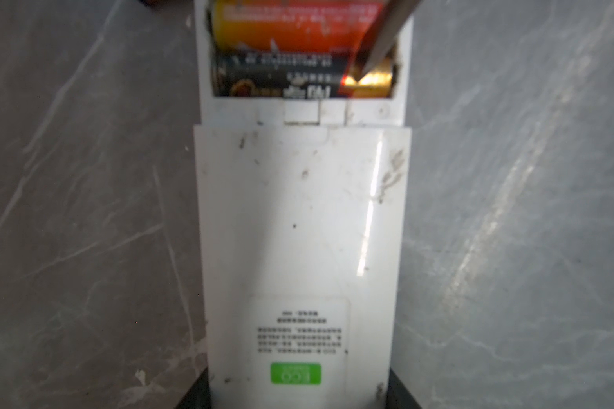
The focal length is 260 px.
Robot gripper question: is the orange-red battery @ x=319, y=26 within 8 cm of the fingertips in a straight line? No
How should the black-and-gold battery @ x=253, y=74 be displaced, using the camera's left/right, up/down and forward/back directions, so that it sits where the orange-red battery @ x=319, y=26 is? Right: 1.6 cm; up: 0.9 cm; back: 0.3 cm
